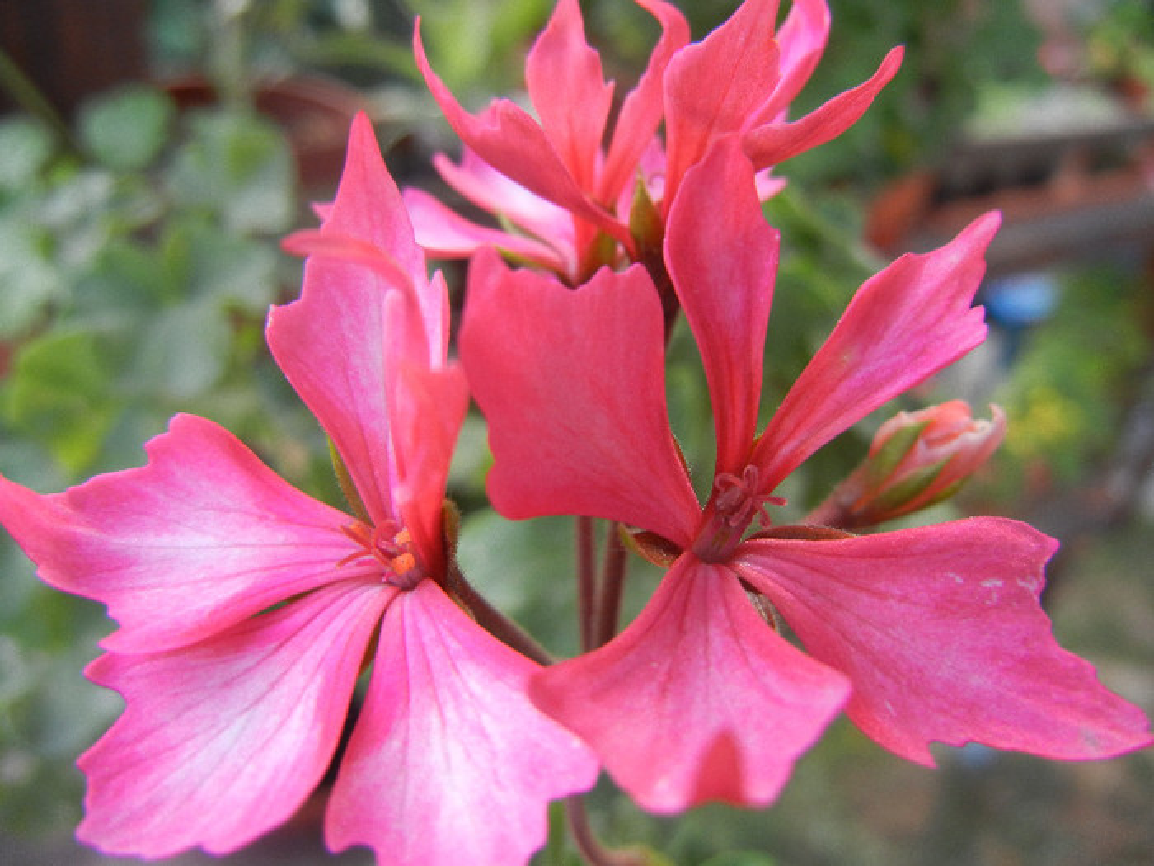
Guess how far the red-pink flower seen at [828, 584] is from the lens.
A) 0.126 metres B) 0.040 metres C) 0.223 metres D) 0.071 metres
D) 0.071 metres
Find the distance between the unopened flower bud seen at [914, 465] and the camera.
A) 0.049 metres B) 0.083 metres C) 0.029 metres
B) 0.083 metres
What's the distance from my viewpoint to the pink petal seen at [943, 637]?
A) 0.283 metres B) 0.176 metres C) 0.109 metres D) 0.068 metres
D) 0.068 metres
